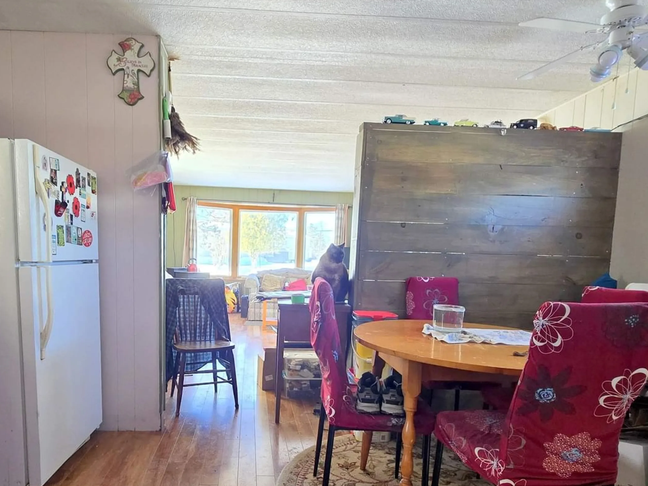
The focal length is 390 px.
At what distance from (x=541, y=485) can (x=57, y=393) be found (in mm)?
1992

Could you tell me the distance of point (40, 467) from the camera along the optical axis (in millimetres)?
1491

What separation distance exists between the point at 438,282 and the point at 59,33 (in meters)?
2.78

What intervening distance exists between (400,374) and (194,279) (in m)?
1.64

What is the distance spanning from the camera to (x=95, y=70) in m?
2.33

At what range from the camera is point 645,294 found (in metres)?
1.85

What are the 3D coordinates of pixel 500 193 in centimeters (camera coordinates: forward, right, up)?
(293, 117, 30)

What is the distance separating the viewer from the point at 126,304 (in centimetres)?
231

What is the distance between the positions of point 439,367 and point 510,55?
2.21 meters

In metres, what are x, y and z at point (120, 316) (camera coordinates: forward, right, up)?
(2.30, -1.30, -0.47)

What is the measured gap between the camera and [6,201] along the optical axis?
1.50 metres

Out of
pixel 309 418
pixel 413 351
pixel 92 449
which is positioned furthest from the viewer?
pixel 309 418

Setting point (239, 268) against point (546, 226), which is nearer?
point (546, 226)

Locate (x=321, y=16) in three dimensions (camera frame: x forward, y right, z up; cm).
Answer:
(230, -4, 119)

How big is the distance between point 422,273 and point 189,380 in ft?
7.35

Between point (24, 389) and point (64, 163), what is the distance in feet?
3.55

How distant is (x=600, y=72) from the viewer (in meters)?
2.31

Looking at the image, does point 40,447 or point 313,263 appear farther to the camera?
point 313,263

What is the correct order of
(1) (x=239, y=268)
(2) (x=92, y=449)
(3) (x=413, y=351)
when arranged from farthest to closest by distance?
(1) (x=239, y=268)
(2) (x=92, y=449)
(3) (x=413, y=351)

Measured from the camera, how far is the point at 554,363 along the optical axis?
1.17m

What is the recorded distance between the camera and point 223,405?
2.79m

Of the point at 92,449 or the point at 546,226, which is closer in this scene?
the point at 92,449

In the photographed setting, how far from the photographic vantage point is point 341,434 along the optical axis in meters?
2.49
